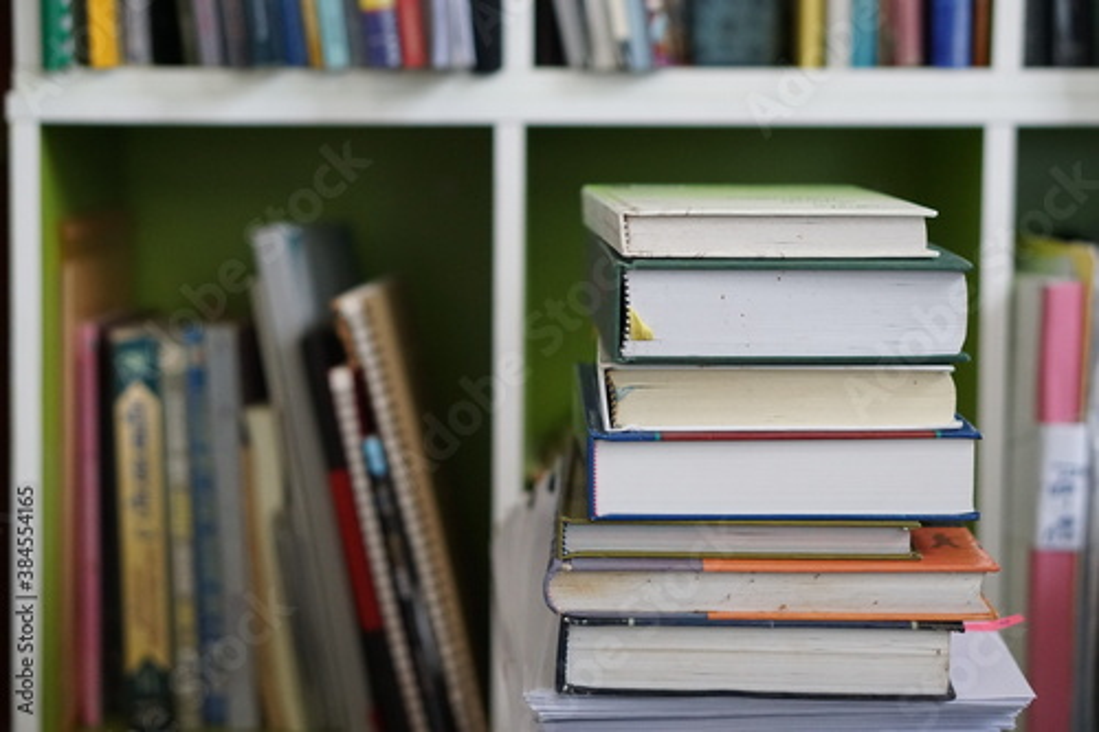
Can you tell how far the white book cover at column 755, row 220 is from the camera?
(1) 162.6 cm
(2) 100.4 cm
2
